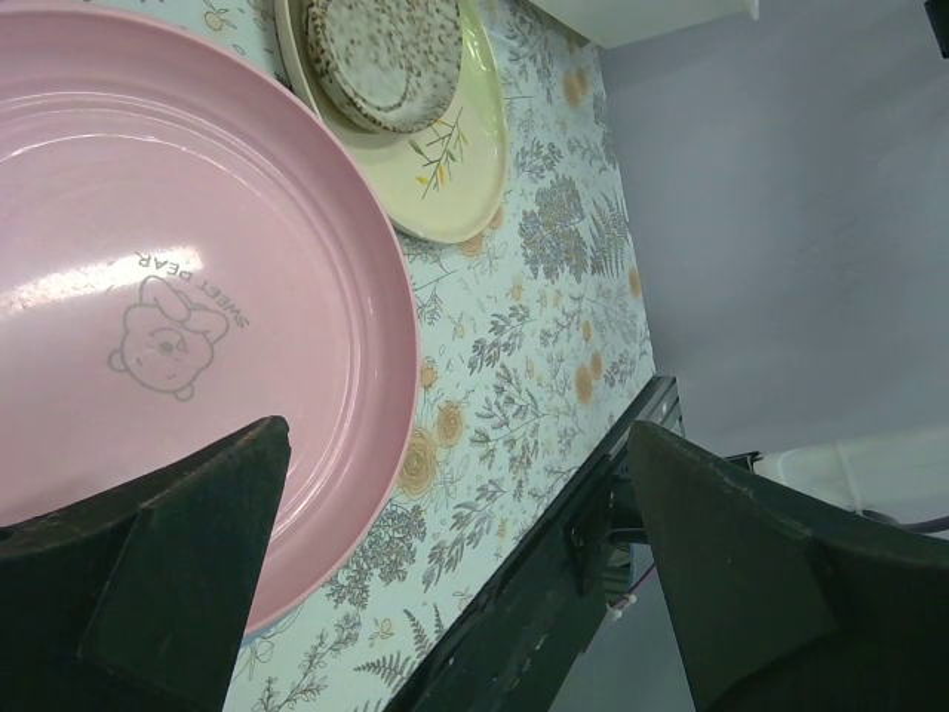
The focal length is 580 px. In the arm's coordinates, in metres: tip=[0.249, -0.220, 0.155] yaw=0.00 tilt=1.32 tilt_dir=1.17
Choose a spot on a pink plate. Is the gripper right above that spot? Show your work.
Pink plate: pixel (205, 278)
Where the gripper would land: (164, 451)
Offset right in the picture: about -0.011 m, after correcting for the viewing angle (in raw pixels, the point is right of the landing spot)
Offset up in the picture: about 0.061 m
Picture right, in the arm's axes = (cos(yaw), sin(yaw)) = (cos(0.00), sin(0.00)) = (1.000, 0.000)
Picture up, in the arm's axes = (-sin(yaw), cos(yaw)) = (0.000, 1.000)
Move = offset right * picture right + offset up * picture up = -0.011 * (1.000, 0.000) + 0.061 * (0.000, 1.000) = (-0.011, 0.061) m
New position = tip + move = (0.249, -0.220) + (-0.011, 0.061) = (0.238, -0.159) m
Distance to move = sqrt((-0.011)^2 + 0.061^2) = 0.062 m
Lined up (within 0.02 m)? 0.062 >= 0.02, so no
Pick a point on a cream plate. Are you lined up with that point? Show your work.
Cream plate: pixel (436, 178)
Where the gripper would land: (164, 451)
Offset right in the picture: about 0.147 m
Offset up in the picture: about 0.183 m
Picture right, in the arm's axes = (cos(yaw), sin(yaw)) = (cos(0.00), sin(0.00)) = (1.000, 0.000)
Picture up, in the arm's axes = (-sin(yaw), cos(yaw)) = (0.000, 1.000)
Move = offset right * picture right + offset up * picture up = 0.147 * (1.000, 0.000) + 0.183 * (0.000, 1.000) = (0.147, 0.183) m
New position = tip + move = (0.249, -0.220) + (0.147, 0.183) = (0.396, -0.037) m
Distance to move = sqrt(0.147^2 + 0.183^2) = 0.235 m
Lined up (within 0.02 m)? 0.235 >= 0.02, so no
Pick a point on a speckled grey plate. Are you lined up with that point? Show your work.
Speckled grey plate: pixel (383, 55)
Where the gripper would land: (164, 451)
Offset right in the picture: about 0.083 m
Offset up in the picture: about 0.227 m
Picture right, in the arm's axes = (cos(yaw), sin(yaw)) = (cos(0.00), sin(0.00)) = (1.000, 0.000)
Picture up, in the arm's axes = (-sin(yaw), cos(yaw)) = (0.000, 1.000)
Move = offset right * picture right + offset up * picture up = 0.083 * (1.000, 0.000) + 0.227 * (0.000, 1.000) = (0.083, 0.227) m
New position = tip + move = (0.249, -0.220) + (0.083, 0.227) = (0.332, 0.007) m
Distance to move = sqrt(0.083^2 + 0.227^2) = 0.242 m
Lined up (within 0.02 m)? 0.242 >= 0.02, so no
